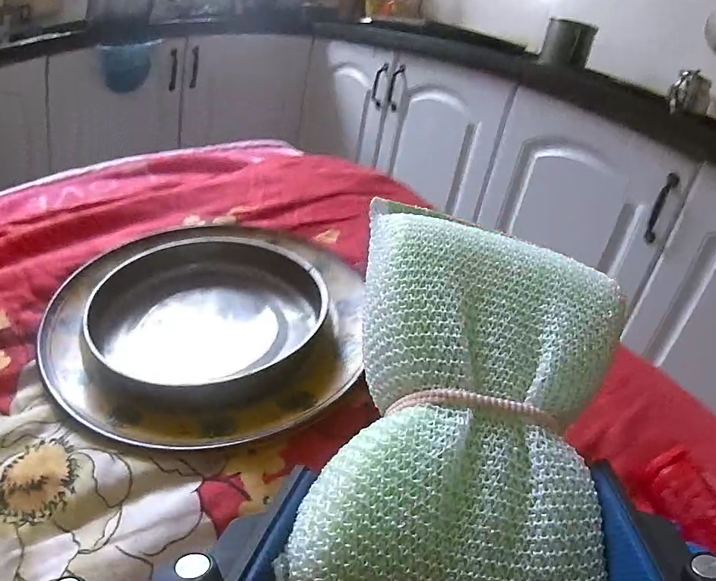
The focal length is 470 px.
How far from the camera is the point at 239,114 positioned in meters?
1.413

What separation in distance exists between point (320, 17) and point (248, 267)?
158.3 cm

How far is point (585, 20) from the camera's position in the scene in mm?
1182

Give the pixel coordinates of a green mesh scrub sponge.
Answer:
(475, 424)

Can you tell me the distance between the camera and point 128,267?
273mm

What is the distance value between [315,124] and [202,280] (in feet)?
4.280

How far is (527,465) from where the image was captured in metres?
0.093

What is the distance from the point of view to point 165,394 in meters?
0.193

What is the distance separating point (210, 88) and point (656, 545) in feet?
4.980

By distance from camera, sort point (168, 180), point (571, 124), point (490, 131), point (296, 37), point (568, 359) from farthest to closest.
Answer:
point (296, 37)
point (490, 131)
point (571, 124)
point (168, 180)
point (568, 359)

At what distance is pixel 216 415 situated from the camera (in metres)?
0.197

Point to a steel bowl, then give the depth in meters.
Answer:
[202, 325], 0.263 meters

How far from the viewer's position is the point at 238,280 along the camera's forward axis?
299mm

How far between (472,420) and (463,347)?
0.065ft

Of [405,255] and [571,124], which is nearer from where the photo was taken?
[405,255]

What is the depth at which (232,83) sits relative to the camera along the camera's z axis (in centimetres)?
135.0

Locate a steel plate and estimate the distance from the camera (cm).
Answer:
(64, 364), 20.2 cm

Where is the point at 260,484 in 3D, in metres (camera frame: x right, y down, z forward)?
(-0.042, 0.076, 0.175)

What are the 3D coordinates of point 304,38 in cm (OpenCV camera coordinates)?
(-21.0, -84.0, 139.5)

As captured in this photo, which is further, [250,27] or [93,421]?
[250,27]
